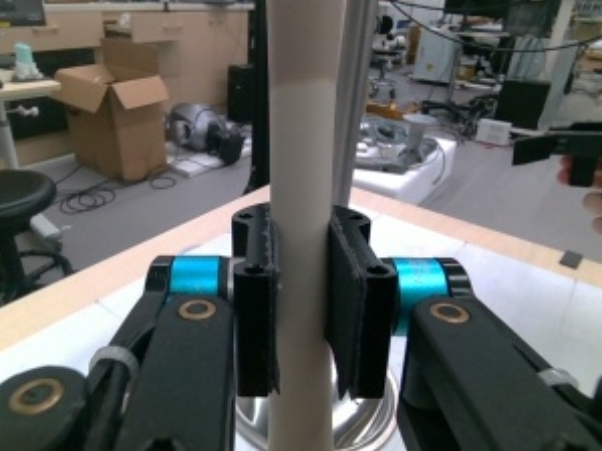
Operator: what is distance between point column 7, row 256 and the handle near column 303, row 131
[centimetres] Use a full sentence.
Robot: Measured point to point, point column 7, row 256 and the handle near column 303, row 131 are 138.7 centimetres apart.
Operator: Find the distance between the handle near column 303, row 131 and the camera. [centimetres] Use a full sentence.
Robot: From the lens, the handle near column 303, row 131 is about 8.4 centimetres away.
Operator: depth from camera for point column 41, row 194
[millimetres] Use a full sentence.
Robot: In this image, the depth of point column 41, row 194 is roughly 1120 millimetres.
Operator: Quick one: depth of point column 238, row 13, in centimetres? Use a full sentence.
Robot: In camera coordinates, point column 238, row 13 has a depth of 325.1 centimetres.
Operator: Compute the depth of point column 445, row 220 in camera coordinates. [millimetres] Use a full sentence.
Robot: Seen from the camera, point column 445, row 220 lies at a depth of 693 millimetres.
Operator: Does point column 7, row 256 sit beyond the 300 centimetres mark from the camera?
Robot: no
